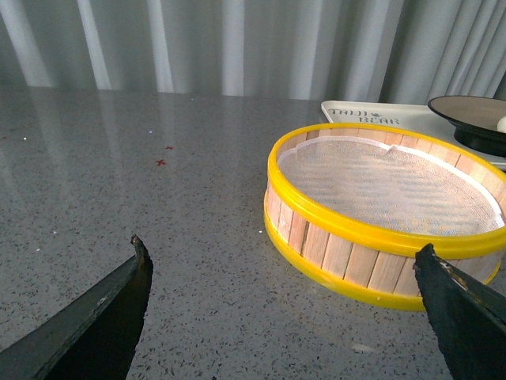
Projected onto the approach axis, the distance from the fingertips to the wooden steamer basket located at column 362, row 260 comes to 9 cm.
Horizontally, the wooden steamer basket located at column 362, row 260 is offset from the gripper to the right.
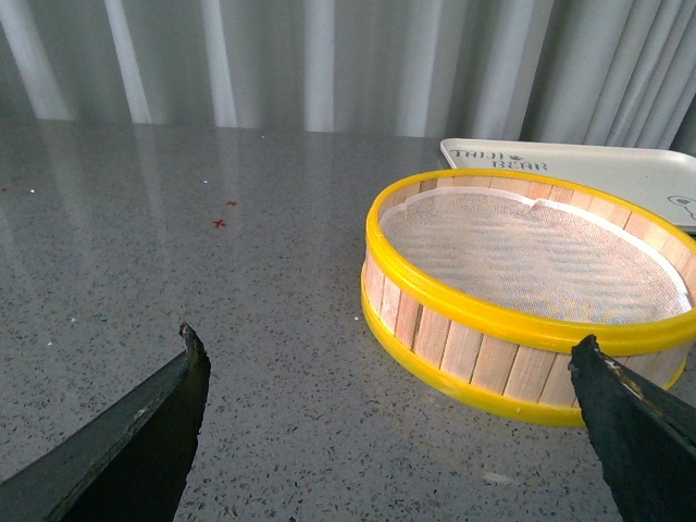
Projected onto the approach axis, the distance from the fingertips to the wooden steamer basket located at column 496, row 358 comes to 9 cm.
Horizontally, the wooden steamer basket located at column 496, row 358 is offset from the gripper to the right.
